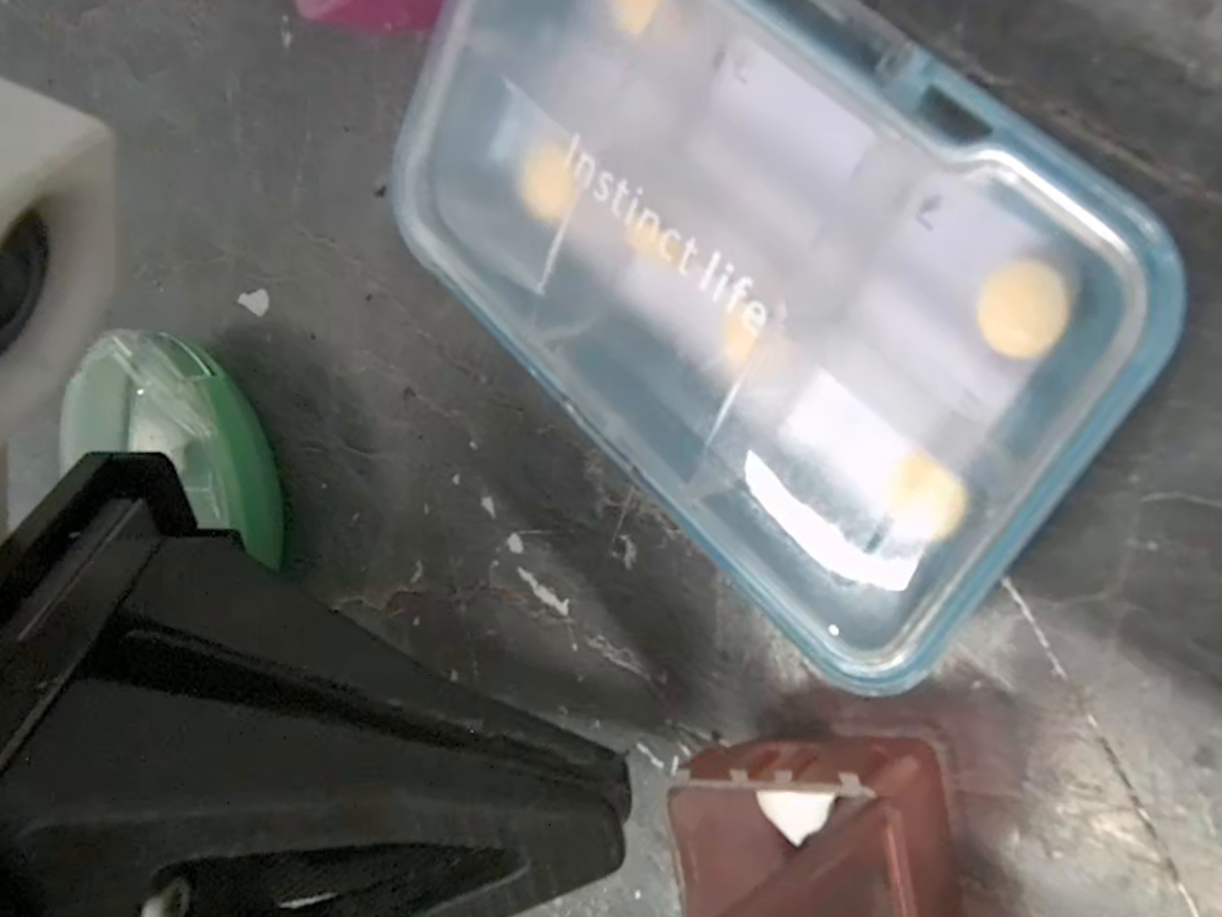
Operator: For this image, determine the depth of the small brown pillbox near (826, 873). Use a full sentence.
Robot: The depth of the small brown pillbox near (826, 873) is 5.3 inches.
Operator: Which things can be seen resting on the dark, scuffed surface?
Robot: plastic pill cases, a white object and a pink object
Operator: I'm about to grab the blue-grey pillbox near (782, 307). How wide is it? Use a full sentence.
Robot: The breadth of the blue-grey pillbox near (782, 307) is about 2.7 inches.
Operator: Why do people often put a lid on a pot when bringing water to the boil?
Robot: The lid traps heat, so the water boils sooner.
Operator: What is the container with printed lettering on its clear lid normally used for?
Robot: storing and organising pills
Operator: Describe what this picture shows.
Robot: A black gripper reaches over a worn grey surface holding several translucent plastic cases, some with tablets inside.
